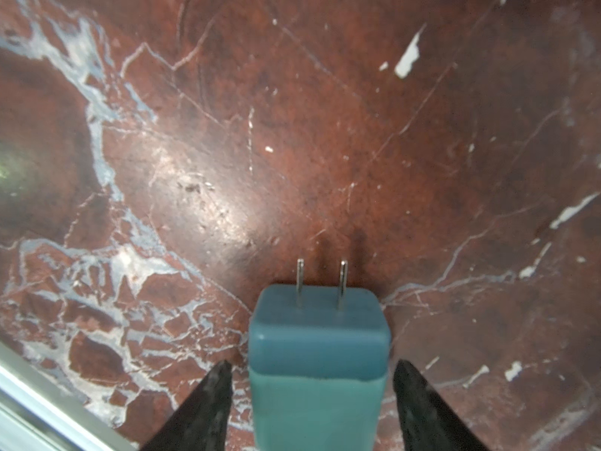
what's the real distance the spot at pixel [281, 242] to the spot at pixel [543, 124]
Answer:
I'd say 0.092 m.
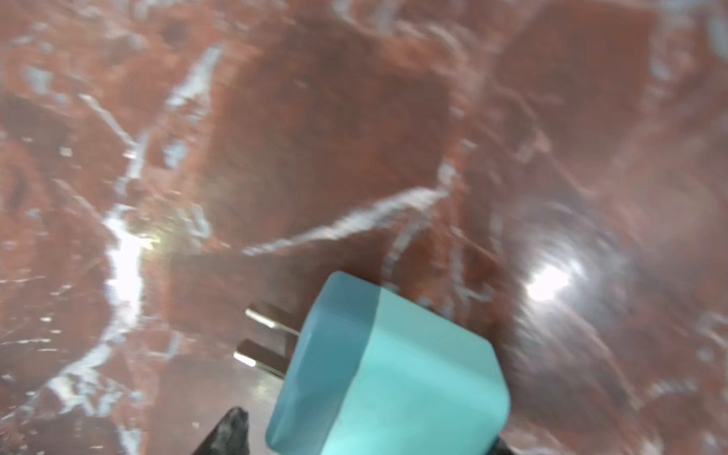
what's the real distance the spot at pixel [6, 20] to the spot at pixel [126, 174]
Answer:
I'd say 0.053 m.
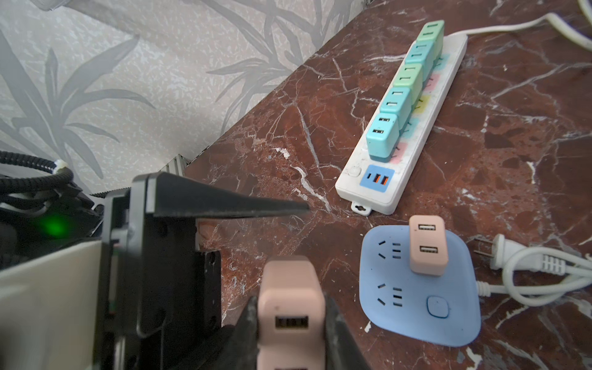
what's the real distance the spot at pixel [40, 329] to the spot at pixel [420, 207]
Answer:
I'd say 0.314 m.
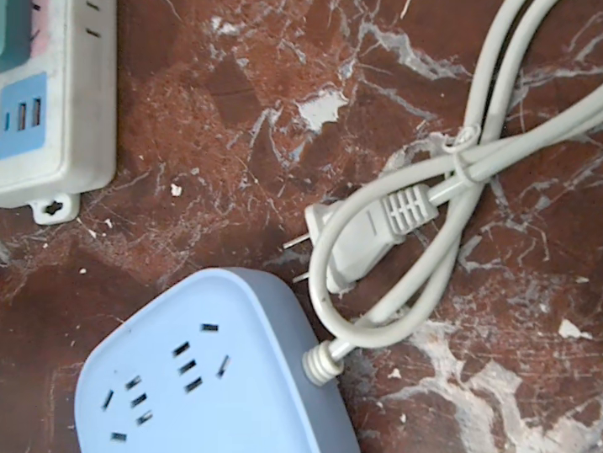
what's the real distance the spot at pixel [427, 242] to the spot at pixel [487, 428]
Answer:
I'd say 0.060 m.
